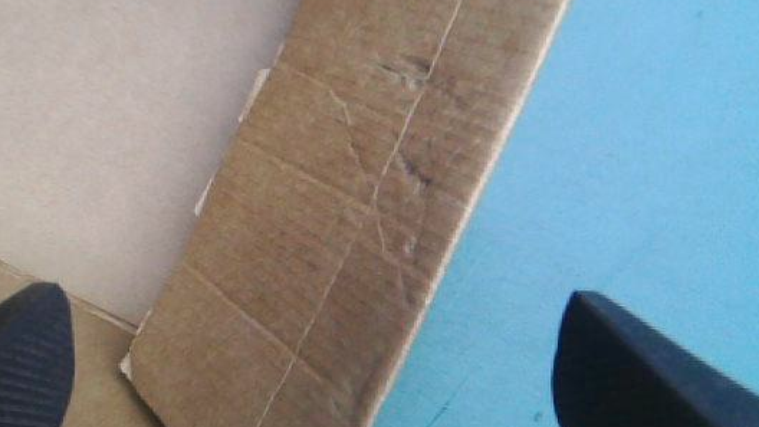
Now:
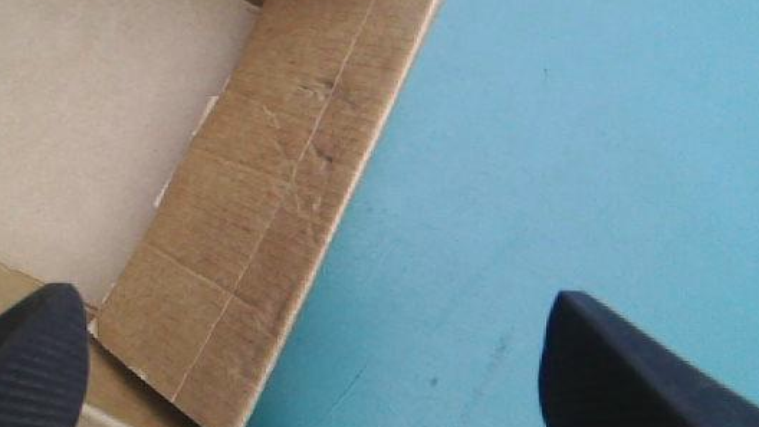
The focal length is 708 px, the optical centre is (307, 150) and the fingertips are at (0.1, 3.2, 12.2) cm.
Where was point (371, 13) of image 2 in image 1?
out of view
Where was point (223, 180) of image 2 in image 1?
[280, 190]
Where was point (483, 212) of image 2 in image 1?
[607, 206]
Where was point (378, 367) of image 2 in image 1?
[469, 397]
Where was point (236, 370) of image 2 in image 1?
out of view
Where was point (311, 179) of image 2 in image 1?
[401, 206]
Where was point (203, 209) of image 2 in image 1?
[255, 227]
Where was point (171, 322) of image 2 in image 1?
[220, 379]
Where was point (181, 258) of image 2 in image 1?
[230, 291]
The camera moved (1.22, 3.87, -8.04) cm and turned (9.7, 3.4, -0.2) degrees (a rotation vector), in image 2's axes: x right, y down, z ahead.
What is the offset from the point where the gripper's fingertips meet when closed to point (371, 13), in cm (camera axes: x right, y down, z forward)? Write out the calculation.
In image 1: out of view, so can't triangulate
Estimated depth ≈ 28.2 cm
Right of the camera = (x - centre x) · depth / focal length = (371 - 307) · 28.2 / 708 = 2.5 cm
Down from the camera = (y - centre y) · depth / focal length = (13 - 150) · 28.2 / 708 = -5.5 cm
Offset = (right, down, depth) - fingertips = (2.5, -5.5, 28.2) - (0.1, 3.2, 12.2) = (2.4, -8.7, 16.0) cm
Between the fingers? no
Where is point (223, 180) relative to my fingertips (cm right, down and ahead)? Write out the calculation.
In image 1: (280, 190)
Lens distortion: small
Without the rotation = (280, 190) rotated by (-9.7, -3.4, 0.2) degrees = (236, 313)
Shift in y = 313 - 180 = 133 px
Pixels from centre = 313 - 150 = 163 px
Depth = (focal length · move down - pixels from centre · move ahead) / shift = (708 · 3.87 - 163 · (-8.04)) / 133 = (2739.96 - (-1310.52)) / 133 = 4050.48 / 133 = 30.5 cm
Right of the camera = (x - centre x) · depth / focal length = (223 - 307) · 30.5 / 708 = -3.6 cm
Down from the camera = (y - centre y) · depth / focal length = (180 - 150) · 30.5 / 708 = 1.3 cm
Offset = (right, down, depth) - fingertips = (-3.6, 1.3, 30.5) - (0.1, 3.2, 12.2) = (-3.7, -1.9, 18.3) cm
Between the fingers? no
